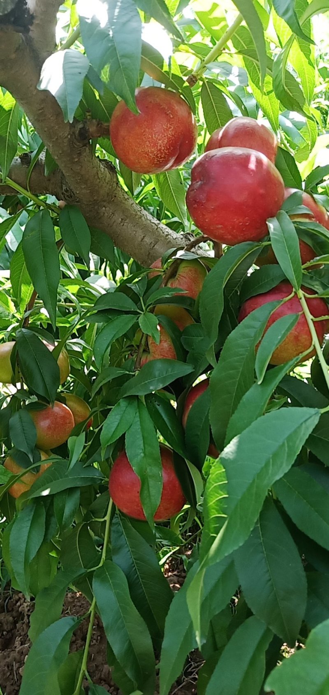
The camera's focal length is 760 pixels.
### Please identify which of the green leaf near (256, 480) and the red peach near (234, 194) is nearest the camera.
It's the green leaf.

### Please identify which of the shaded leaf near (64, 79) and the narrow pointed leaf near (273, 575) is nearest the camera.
It's the narrow pointed leaf.

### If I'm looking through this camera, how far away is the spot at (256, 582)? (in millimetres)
The camera is 475 millimetres from the spot at (256, 582).

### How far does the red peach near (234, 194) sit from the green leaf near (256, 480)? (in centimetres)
That's roughly 26.6 centimetres.

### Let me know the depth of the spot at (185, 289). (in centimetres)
About 67.5 centimetres from the camera.

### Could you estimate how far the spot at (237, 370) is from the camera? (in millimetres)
The spot at (237, 370) sits about 515 millimetres away.

